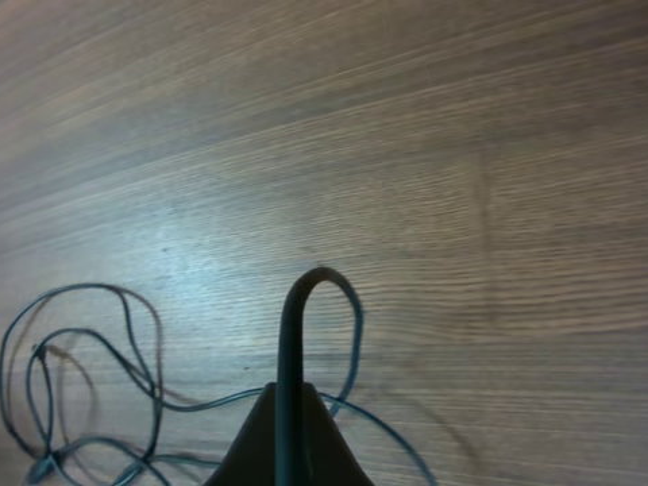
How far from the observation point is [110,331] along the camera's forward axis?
0.331 metres

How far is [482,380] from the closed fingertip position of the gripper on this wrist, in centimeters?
17.2

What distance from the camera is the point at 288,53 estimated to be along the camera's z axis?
0.985 ft

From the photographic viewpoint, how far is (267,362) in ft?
0.922

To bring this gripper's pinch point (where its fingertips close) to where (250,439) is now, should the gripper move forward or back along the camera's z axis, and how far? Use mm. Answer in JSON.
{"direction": "back", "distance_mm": 28}

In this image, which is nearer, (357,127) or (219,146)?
(357,127)

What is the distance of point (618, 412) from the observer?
8.45 inches

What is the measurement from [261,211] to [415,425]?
0.161 metres

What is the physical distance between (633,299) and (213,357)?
9.49 inches

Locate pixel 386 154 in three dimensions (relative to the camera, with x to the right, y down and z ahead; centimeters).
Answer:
(3.7, -5.3, 26.8)

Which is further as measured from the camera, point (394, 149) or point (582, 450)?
point (394, 149)

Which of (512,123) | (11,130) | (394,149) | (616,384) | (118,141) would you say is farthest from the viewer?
(11,130)

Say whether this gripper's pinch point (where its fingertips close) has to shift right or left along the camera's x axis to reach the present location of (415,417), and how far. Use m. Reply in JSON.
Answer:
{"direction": "right", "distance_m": 0.057}

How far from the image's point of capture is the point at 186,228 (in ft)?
1.034

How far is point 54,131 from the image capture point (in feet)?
1.247

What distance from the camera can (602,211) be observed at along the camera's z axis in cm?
22.6

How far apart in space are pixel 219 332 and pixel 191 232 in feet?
0.248

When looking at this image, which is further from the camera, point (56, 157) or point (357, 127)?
point (56, 157)

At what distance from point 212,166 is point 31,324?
22.3 centimetres

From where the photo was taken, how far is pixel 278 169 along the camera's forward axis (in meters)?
0.293

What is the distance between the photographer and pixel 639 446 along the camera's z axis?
211 millimetres

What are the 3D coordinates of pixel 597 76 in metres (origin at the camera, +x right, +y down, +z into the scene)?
(0.139, -0.085, 0.233)

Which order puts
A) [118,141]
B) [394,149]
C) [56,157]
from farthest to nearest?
[56,157], [118,141], [394,149]

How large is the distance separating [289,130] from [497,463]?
22.9 cm

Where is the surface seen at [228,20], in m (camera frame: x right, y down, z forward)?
(-0.072, -0.167, 0.322)

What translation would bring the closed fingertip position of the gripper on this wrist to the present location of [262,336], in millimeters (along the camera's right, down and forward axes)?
(-33, 27, 190)

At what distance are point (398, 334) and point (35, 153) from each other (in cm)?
36.6
